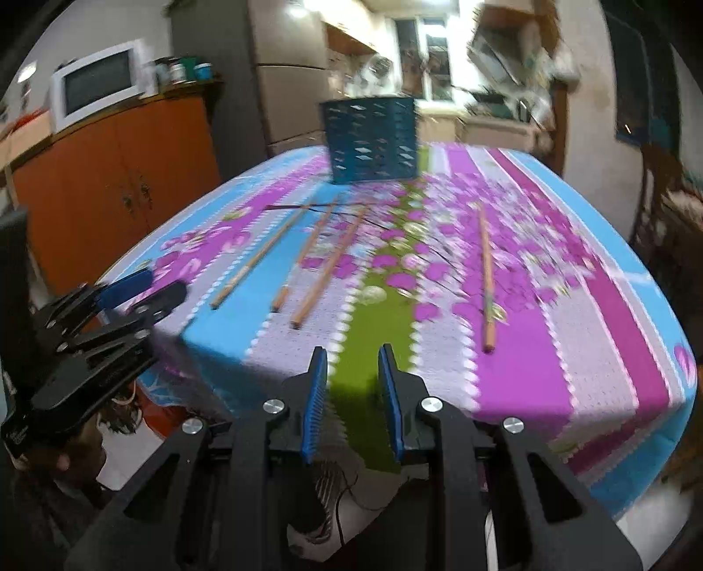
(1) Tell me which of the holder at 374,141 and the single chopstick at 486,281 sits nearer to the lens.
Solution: The single chopstick
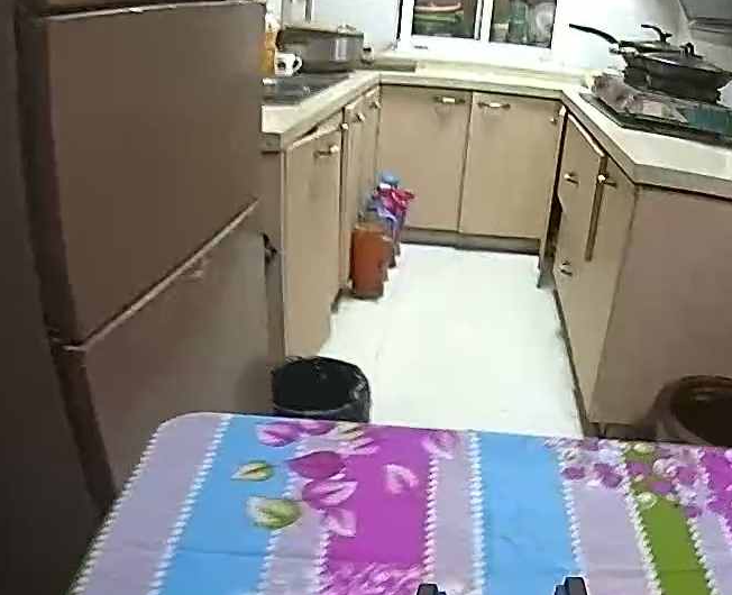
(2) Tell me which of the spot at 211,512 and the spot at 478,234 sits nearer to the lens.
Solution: The spot at 211,512
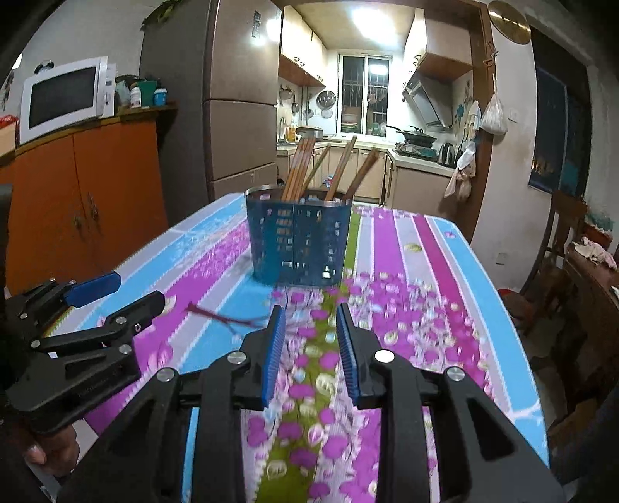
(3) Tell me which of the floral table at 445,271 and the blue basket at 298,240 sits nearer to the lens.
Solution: The blue basket
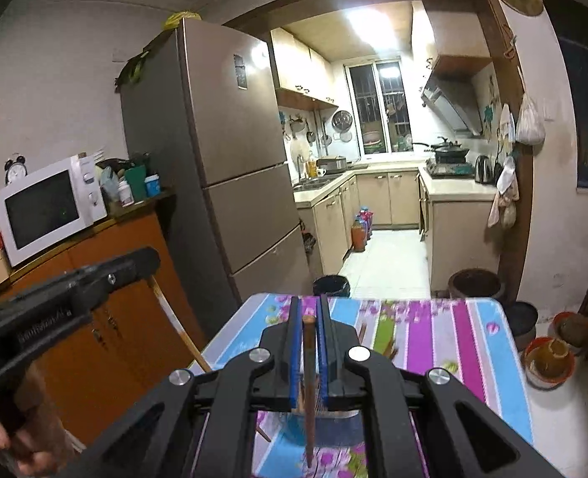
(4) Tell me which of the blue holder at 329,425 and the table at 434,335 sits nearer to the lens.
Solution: The blue holder
